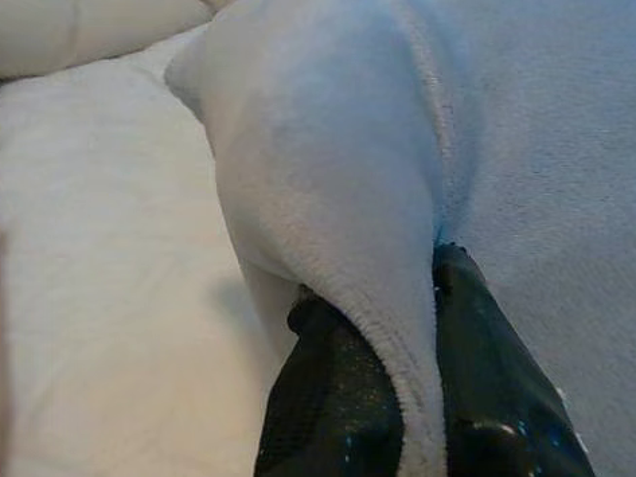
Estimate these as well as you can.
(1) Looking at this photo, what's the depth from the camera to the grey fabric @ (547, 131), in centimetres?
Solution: 10.5 centimetres from the camera.
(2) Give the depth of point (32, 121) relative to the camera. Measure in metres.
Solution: It's about 0.898 metres away.
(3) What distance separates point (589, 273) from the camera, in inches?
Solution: Estimated at 3.6 inches.
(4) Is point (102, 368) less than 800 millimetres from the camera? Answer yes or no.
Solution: yes
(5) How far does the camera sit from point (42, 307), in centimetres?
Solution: It's roughly 52.9 centimetres from the lens.
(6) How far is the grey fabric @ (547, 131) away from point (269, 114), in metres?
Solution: About 0.056 metres.
